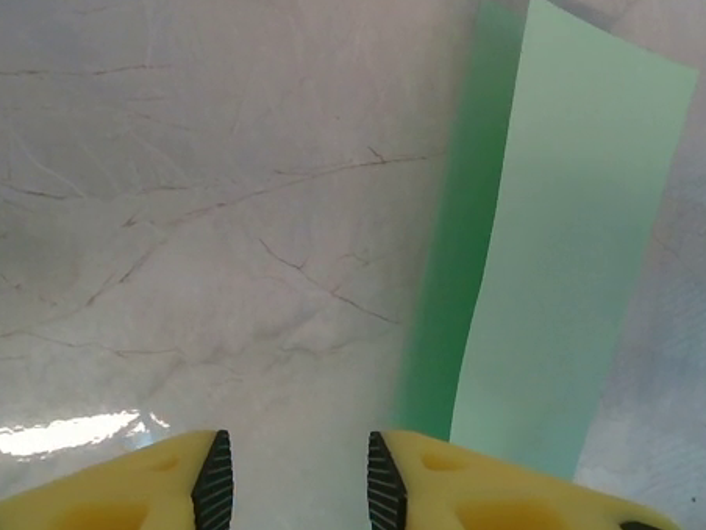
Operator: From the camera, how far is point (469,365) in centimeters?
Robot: 21.0
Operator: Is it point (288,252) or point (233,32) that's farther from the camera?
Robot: point (288,252)
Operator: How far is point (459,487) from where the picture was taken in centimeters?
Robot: 7.3
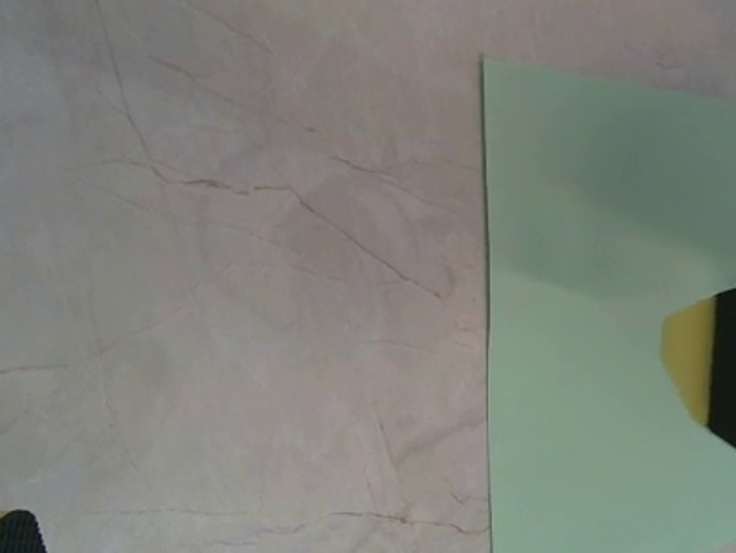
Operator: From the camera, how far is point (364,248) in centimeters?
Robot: 20.7
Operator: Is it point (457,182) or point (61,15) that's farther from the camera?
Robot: point (457,182)
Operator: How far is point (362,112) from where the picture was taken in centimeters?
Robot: 20.6
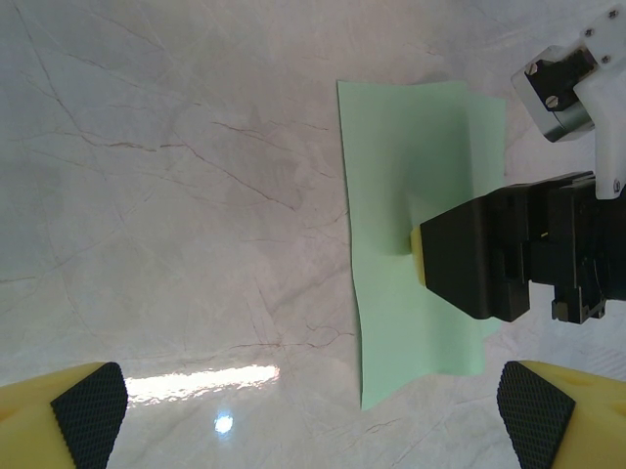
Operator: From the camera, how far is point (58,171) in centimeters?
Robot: 12.8
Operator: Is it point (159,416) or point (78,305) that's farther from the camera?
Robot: point (159,416)
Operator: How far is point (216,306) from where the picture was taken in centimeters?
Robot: 16.7
